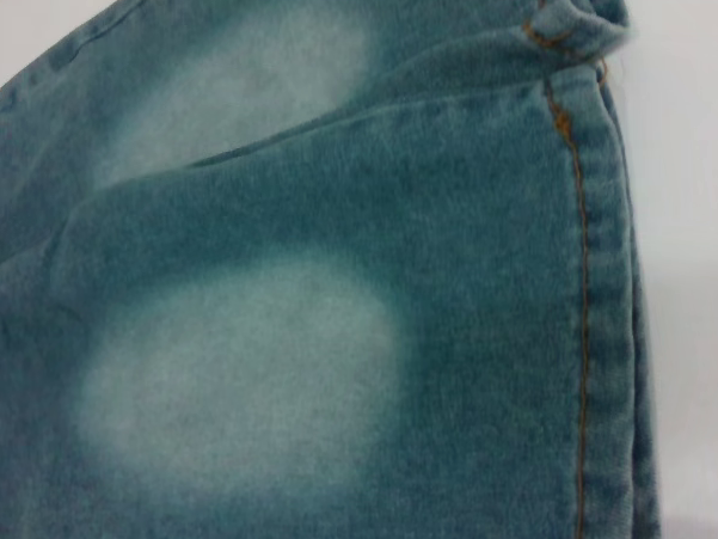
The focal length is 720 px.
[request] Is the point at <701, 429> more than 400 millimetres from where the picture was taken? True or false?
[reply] False.
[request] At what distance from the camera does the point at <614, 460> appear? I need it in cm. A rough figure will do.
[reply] 20 centimetres.
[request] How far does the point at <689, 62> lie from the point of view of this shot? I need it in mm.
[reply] 222 millimetres.
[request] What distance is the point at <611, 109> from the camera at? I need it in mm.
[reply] 231 millimetres.
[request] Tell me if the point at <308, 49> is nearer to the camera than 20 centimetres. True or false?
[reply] False.
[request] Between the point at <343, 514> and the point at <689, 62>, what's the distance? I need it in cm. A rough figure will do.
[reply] 18 centimetres.
